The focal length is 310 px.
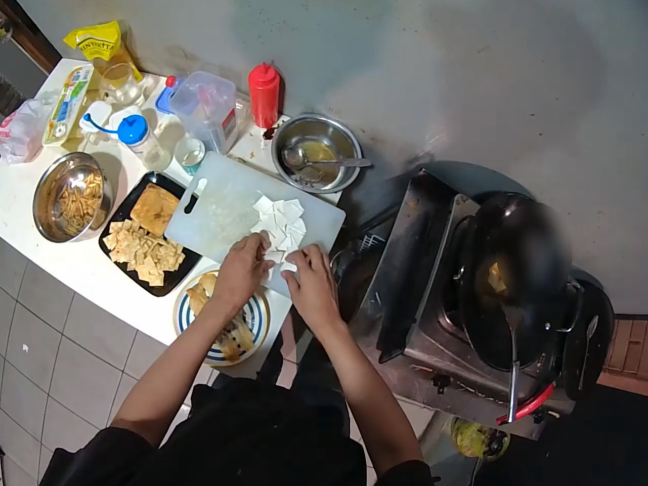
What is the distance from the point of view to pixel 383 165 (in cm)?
77.4

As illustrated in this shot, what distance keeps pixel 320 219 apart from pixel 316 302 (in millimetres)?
167

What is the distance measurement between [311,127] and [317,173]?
0.380 ft

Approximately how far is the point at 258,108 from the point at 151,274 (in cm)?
42.4

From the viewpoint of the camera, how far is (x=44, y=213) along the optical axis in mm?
509

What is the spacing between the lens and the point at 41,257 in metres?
0.539

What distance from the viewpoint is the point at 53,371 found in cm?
103.0

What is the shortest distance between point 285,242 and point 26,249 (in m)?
0.679

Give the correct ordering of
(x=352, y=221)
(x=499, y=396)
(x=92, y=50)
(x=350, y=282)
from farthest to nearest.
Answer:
1. (x=352, y=221)
2. (x=350, y=282)
3. (x=499, y=396)
4. (x=92, y=50)

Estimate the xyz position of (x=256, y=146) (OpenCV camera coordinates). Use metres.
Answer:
(-0.147, -0.224, 0.680)

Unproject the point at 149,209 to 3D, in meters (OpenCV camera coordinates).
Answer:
(-0.372, -0.077, 0.596)

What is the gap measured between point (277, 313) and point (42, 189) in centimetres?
62.5

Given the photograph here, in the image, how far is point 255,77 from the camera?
52.0cm

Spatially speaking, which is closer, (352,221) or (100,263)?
(100,263)

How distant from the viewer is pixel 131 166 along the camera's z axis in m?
0.624

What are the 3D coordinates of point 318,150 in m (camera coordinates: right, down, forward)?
(-0.008, -0.210, 0.695)

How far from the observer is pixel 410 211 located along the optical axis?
2.301ft

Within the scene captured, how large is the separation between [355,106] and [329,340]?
44.9 cm

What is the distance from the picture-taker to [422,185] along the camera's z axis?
77.0cm

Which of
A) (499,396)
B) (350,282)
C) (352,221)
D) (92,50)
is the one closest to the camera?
(92,50)

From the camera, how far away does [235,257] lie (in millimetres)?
477

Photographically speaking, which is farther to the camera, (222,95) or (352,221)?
(352,221)

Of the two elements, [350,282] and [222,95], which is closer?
[222,95]
